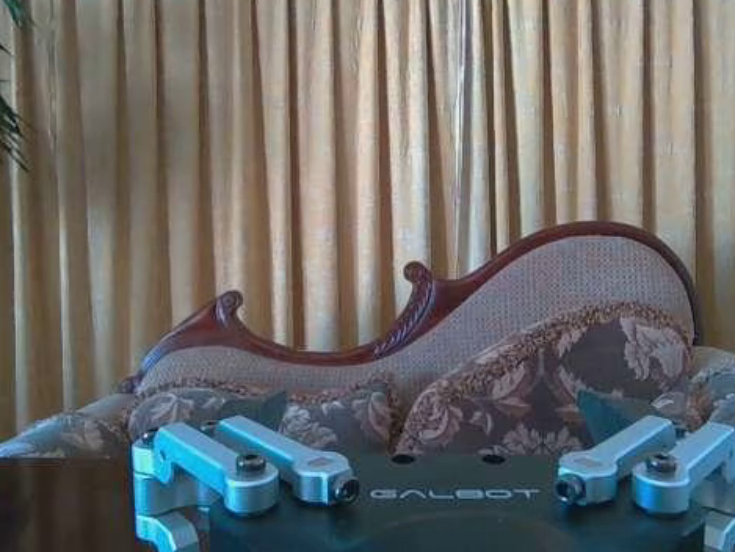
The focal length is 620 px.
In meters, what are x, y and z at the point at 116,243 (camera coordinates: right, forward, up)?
(-0.993, 2.492, 0.129)

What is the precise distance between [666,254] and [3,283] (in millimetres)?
2462

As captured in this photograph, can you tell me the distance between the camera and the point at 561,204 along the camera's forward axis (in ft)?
7.541

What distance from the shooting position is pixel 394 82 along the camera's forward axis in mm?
2303

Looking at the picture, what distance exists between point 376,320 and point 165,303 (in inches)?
33.60

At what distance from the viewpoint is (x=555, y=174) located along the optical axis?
229.3 centimetres

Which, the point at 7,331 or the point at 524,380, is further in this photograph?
the point at 7,331

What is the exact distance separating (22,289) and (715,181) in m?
2.720

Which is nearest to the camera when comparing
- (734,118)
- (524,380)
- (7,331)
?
(524,380)

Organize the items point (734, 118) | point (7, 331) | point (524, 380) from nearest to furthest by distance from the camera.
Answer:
point (524, 380) → point (734, 118) → point (7, 331)

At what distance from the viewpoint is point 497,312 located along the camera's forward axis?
172.1 centimetres

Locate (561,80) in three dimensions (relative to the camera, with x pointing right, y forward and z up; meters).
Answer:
(0.738, 2.262, 0.740)

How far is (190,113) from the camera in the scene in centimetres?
242.1

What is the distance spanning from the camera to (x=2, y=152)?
8.032 feet

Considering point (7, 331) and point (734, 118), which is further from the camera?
point (7, 331)

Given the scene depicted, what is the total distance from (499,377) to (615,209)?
1088mm

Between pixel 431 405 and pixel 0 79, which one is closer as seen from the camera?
pixel 431 405

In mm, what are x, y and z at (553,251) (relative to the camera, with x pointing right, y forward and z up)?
(538, 1736, 70)

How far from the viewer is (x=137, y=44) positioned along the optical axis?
242.6cm

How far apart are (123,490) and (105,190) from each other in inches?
83.72

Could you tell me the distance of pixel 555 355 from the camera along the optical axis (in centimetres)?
148.5

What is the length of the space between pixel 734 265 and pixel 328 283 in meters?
1.528

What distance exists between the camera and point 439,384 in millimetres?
1557
